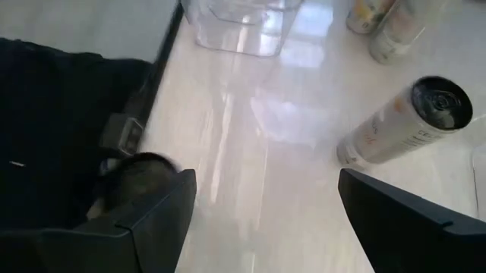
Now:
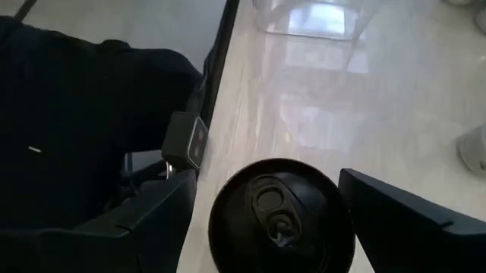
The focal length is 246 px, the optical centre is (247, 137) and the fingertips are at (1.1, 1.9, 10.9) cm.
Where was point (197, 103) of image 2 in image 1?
[136, 105]
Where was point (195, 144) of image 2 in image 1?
[129, 138]
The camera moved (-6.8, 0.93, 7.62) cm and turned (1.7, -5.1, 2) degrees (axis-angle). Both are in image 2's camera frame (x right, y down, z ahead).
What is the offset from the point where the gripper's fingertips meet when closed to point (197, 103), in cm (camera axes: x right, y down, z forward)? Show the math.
Match in image 1: (136, 105)
Lens distortion: small
Without the rotation = (136, 105) rotated by (-1.7, 5.1, -2) degrees = (161, 117)
Shift in x = 161 − 197 = -36 px
Pixels from centre = 161 − 247 = -86 px
Depth = (focal length × move right − pixels from centre × move ahead) ÷ shift = (246 × (-6.8) − (-86) × 7.62) ÷ (-36) = (-1672.8 − (-655.32)) ÷ (-36) = -1017.48 ÷ (-36) = 28.3 cm
Right of the camera = (x − centre x) × depth ÷ focal length = (197 − 247) × 28.3 ÷ 246 = -5.8 cm
Down from the camera = (y − centre y) × depth ÷ focal length = (103 − 137) × 28.3 ÷ 246 = -3.9 cm
From the fingertips = (right, down, depth) − fingertips = (-5.8, -3.9, 28.3) − (1.1, 1.9, 10.9) = (-6.9, -5.8, 17.4) cm
If I closed now, would that point be between the fingertips? no
